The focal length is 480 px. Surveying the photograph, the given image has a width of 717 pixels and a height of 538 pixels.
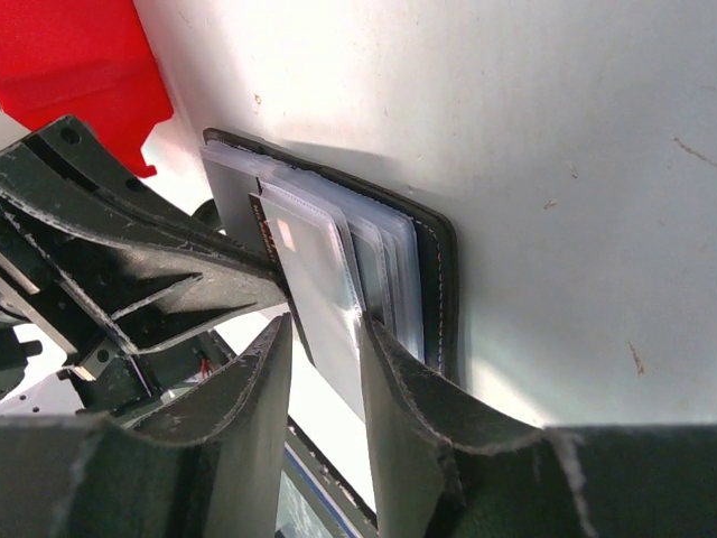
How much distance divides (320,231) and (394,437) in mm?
83

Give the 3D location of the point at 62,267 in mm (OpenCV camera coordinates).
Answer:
(-120, -1, 188)

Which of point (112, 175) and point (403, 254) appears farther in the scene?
point (112, 175)

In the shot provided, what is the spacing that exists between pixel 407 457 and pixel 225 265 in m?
0.14

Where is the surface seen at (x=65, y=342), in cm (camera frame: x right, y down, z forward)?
(-12.8, 3.2, 20.3)

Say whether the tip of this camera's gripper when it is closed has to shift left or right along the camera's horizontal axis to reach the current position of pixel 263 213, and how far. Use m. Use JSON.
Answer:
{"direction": "left", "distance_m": 0.025}

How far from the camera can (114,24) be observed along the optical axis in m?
0.23

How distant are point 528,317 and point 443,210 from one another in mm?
32

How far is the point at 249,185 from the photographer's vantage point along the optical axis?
178 millimetres

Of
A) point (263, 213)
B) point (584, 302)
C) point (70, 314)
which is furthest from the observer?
point (70, 314)

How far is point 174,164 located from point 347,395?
0.21 metres

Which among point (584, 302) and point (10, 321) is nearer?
point (584, 302)

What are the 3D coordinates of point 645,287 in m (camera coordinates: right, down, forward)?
(0.050, 0.003, 0.086)

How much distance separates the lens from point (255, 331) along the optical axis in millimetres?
347

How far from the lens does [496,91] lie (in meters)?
0.09

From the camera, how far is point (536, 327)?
0.11 m

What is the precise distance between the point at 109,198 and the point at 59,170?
24 mm

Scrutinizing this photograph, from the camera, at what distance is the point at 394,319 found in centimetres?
14.1

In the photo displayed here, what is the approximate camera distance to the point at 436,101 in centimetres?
10.5

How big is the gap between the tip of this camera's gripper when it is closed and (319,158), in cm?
5.4

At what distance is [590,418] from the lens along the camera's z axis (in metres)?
0.11

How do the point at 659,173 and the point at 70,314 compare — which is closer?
the point at 659,173

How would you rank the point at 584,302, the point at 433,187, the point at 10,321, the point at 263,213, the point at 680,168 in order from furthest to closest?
1. the point at 10,321
2. the point at 263,213
3. the point at 433,187
4. the point at 584,302
5. the point at 680,168

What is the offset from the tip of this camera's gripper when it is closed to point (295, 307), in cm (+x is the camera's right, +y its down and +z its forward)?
(-1.6, -0.1, 4.9)

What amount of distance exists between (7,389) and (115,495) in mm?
326

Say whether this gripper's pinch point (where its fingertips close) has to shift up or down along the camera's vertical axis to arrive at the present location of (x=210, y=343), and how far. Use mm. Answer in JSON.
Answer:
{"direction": "down", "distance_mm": 64}

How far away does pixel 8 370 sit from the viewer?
0.27 meters
